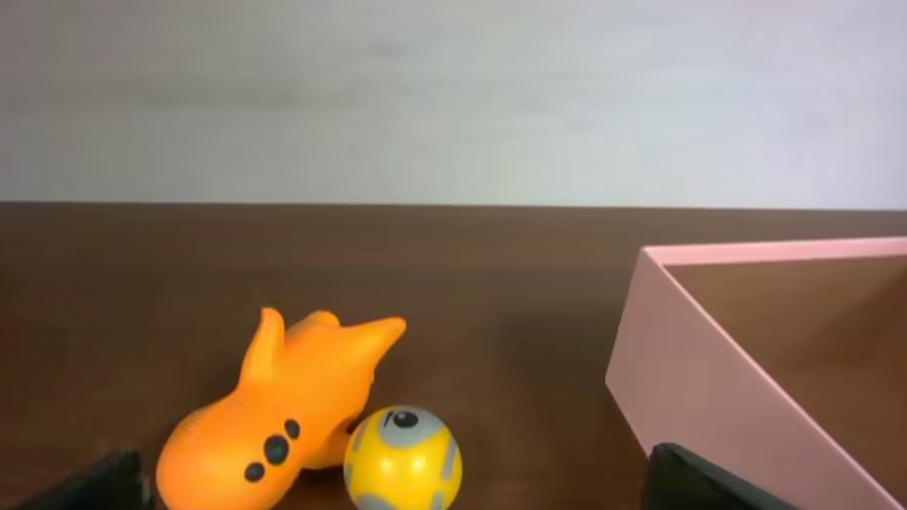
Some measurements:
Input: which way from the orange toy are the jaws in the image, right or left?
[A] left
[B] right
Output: B
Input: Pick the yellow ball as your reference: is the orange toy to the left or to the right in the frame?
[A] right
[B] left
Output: B
